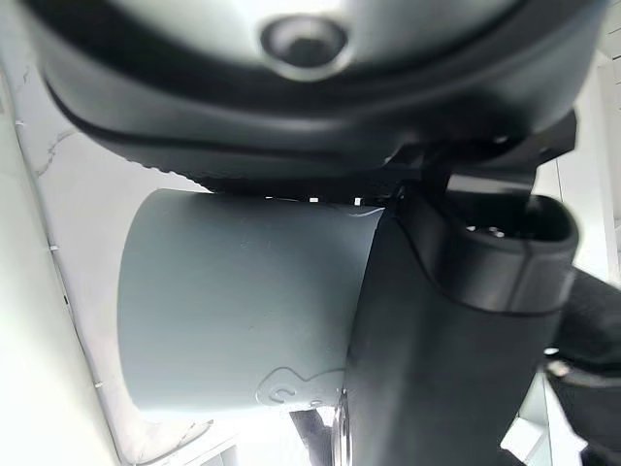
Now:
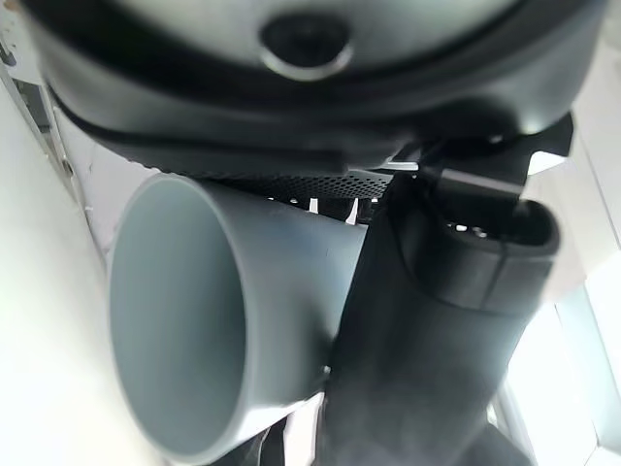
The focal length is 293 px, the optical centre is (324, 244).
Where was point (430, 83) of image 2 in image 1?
on the gripper
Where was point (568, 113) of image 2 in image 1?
on the gripper
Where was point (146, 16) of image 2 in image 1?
on the gripper
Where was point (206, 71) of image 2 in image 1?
on the gripper
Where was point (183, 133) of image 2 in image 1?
on the gripper
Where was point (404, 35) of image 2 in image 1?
on the gripper
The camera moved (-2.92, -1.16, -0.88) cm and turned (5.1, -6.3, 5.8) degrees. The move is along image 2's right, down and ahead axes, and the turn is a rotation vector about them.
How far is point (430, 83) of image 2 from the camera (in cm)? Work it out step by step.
In image 1: it moves with the camera, so can't triangulate
Depth by eye ~ 4.5 cm
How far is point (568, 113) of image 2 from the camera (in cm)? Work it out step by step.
In image 1: it moves with the camera, so can't triangulate
Depth by eye ~ 5.3 cm
